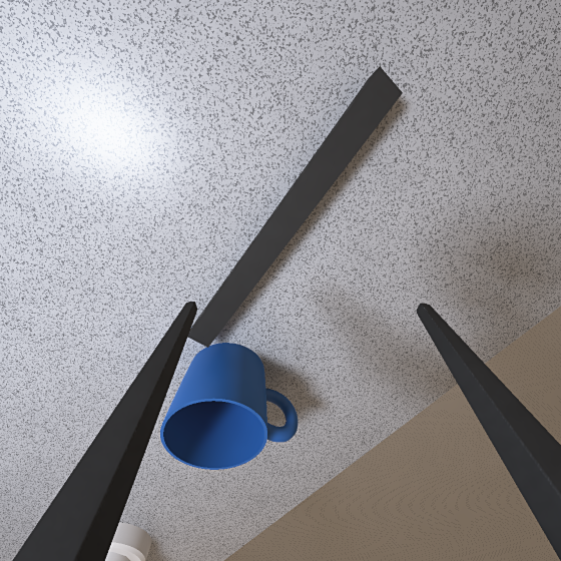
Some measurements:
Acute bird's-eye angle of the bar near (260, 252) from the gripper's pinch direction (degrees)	53
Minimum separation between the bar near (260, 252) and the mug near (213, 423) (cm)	0.7
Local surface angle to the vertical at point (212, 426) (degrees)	2
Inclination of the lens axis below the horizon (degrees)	68
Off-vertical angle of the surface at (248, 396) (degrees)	1
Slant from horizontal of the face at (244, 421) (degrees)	88
